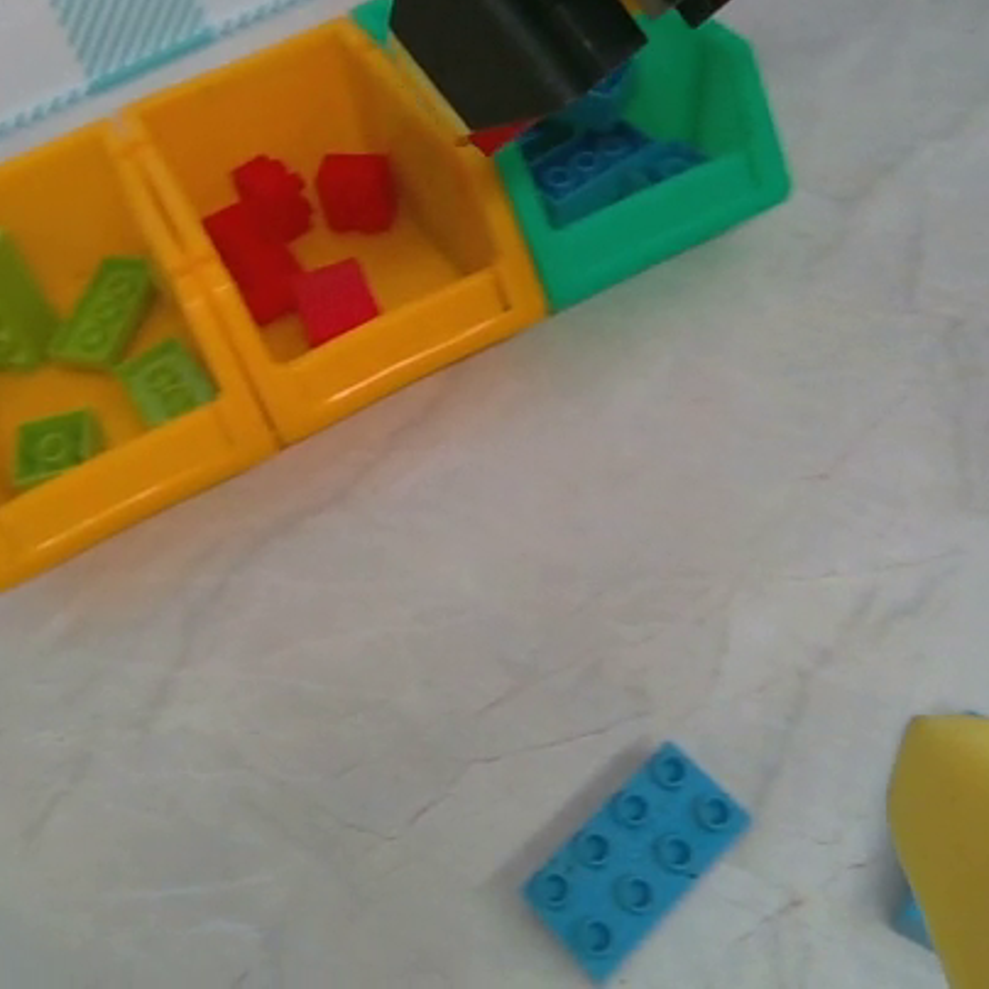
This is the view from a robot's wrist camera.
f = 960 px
The loose blue brick is at a depth of 27.1 cm.
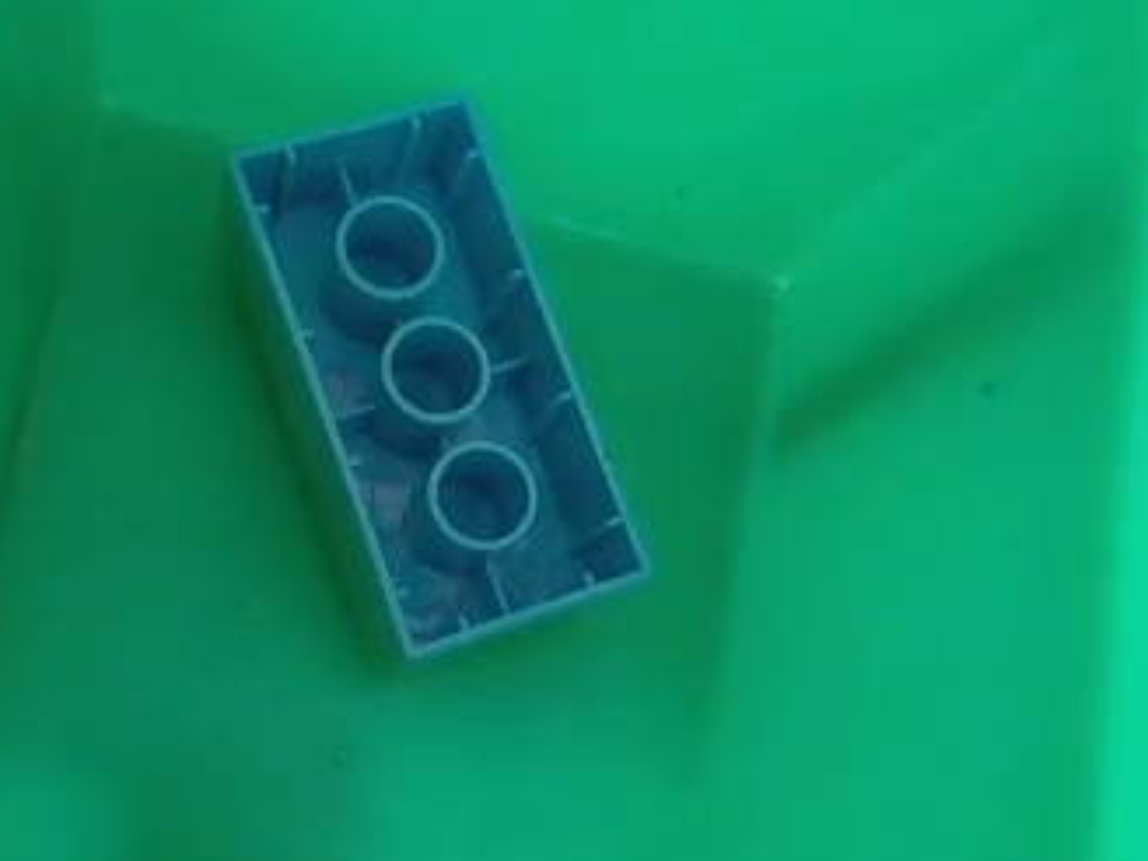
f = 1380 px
The long blue brick is at a depth of 16.7 cm.
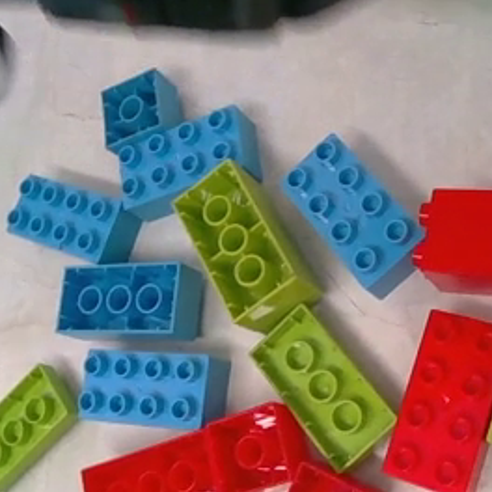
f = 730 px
The loose bricks is at a depth of 30.0 cm.
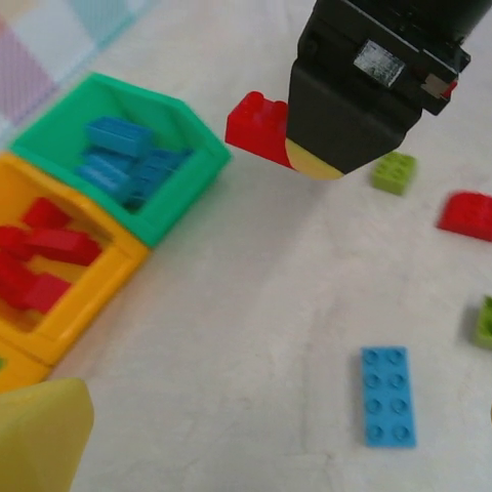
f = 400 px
The blue brick near (387, 396) is at a depth of 26.4 cm.
